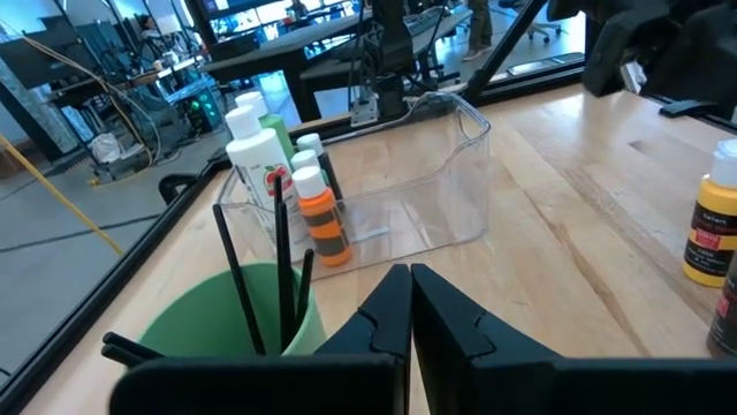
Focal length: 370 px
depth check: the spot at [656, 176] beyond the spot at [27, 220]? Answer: no
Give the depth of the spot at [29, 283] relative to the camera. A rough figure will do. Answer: ~247 cm
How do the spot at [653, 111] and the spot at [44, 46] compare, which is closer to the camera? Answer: the spot at [653, 111]
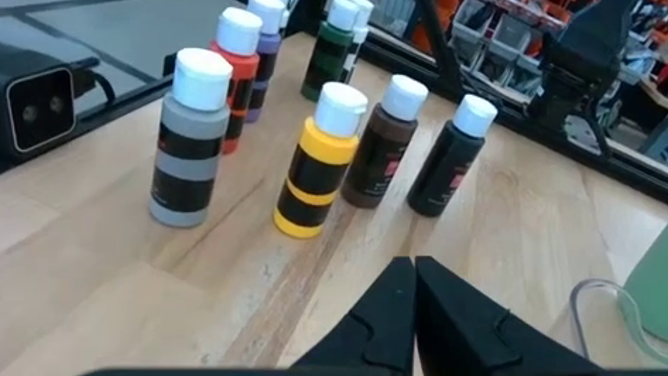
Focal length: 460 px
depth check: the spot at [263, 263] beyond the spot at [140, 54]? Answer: no
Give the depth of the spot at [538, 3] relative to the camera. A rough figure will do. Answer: ~199 cm
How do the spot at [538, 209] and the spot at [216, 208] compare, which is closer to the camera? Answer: the spot at [216, 208]
